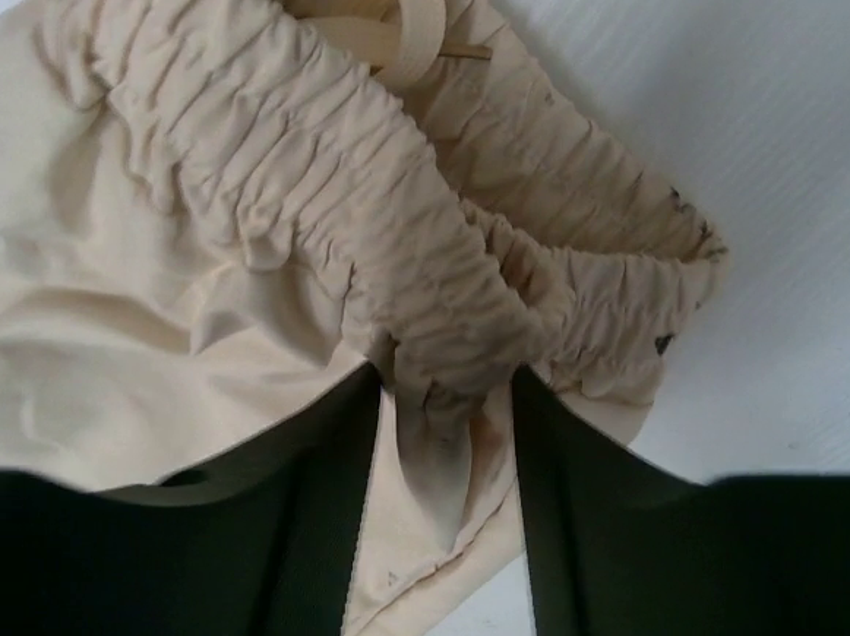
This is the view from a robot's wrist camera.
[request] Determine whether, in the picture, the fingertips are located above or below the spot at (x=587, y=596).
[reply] above
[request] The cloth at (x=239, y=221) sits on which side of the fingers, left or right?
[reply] left
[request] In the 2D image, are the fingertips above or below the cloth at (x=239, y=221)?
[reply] below
